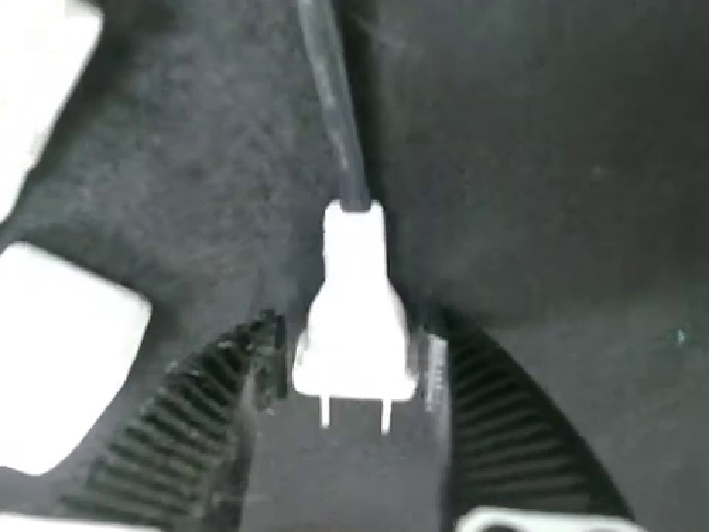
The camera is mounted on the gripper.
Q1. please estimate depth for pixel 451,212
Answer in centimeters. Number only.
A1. 10.8

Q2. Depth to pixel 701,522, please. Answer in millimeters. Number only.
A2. 174

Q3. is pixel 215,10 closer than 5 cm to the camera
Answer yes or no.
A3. no

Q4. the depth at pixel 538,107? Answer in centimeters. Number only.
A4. 9.4

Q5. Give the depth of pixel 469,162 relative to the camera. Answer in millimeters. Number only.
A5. 101

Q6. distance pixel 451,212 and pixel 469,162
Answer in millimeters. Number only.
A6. 10

